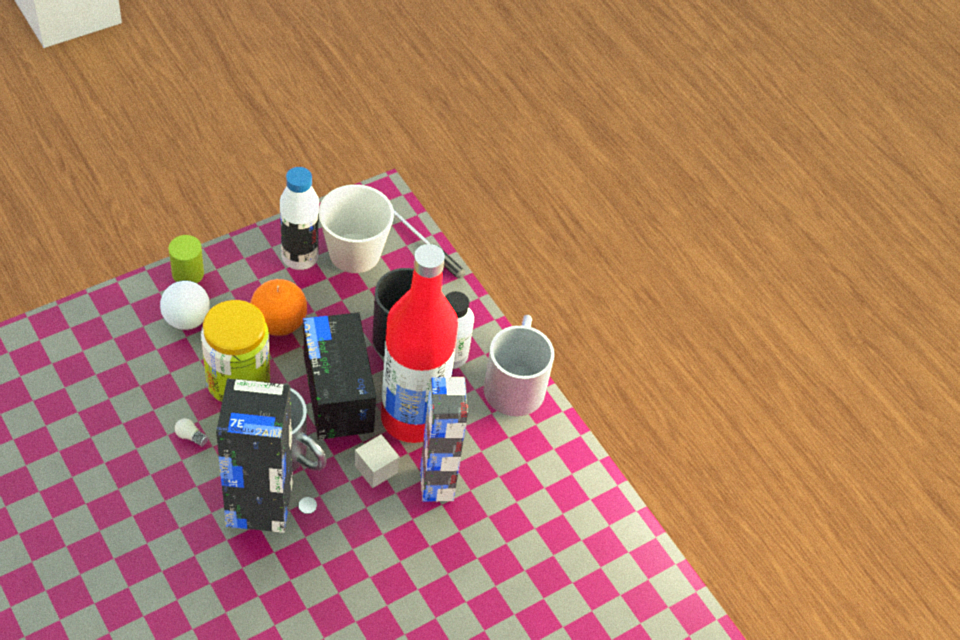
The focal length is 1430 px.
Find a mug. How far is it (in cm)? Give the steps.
Position in the image: (519, 360)
Edge pixels: (507, 414), (530, 317)
Size in the image = √((530 − 507)² + (414 − 317)²) = 100 px
Actual size ≈ 11.8 cm
Distance from the camera = focal length × actual size / size in the image = 1430 × 11.8 / 100 = 168.7 cm
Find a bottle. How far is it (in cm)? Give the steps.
Position in the image: (299, 220)
Edge pixels: (280, 218), (318, 218)
Size in the image = 318 − 280 = 38 px
Actual size ≈ 4.5 cm
Distance from the camera = focal length × actual size / size in the image = 1430 × 4.5 / 38 = 169.3 cm
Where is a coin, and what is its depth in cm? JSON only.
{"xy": [307, 505], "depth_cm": 160.0}
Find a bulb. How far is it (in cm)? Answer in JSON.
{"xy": [190, 432], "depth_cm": 162.2}
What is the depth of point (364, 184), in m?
1.889
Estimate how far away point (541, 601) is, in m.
1.560
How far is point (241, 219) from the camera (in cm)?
261.0
